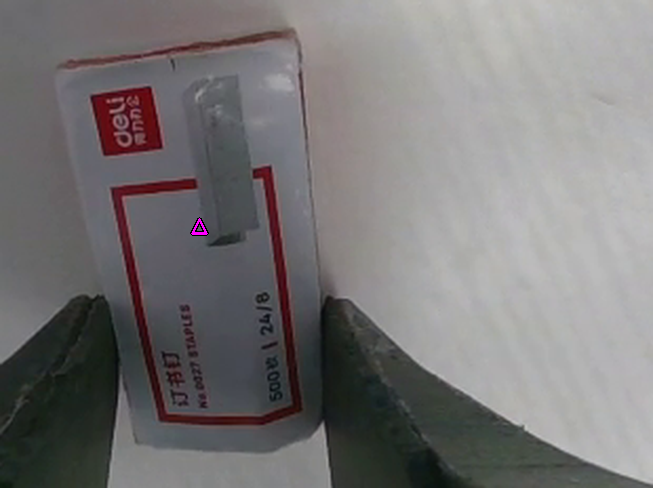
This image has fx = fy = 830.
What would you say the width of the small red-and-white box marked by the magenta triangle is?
Approximately 3.5 centimetres.
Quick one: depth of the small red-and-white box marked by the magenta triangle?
The small red-and-white box marked by the magenta triangle sits about 12.8 centimetres away.
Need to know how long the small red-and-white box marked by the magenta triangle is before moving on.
6.8 centimetres, roughly.
